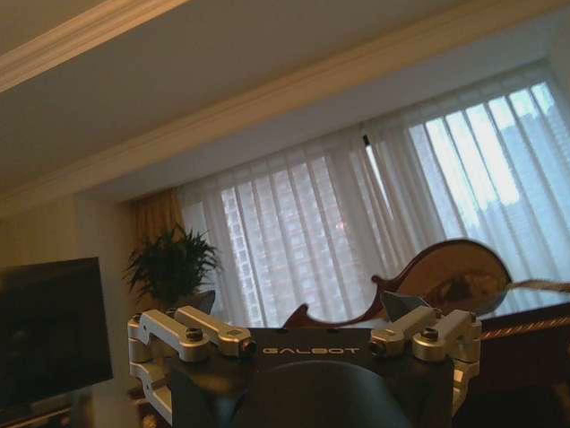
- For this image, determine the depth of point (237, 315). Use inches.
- 129.6 inches
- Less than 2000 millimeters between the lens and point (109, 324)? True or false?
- false
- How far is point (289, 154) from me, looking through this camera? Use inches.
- 134.5 inches
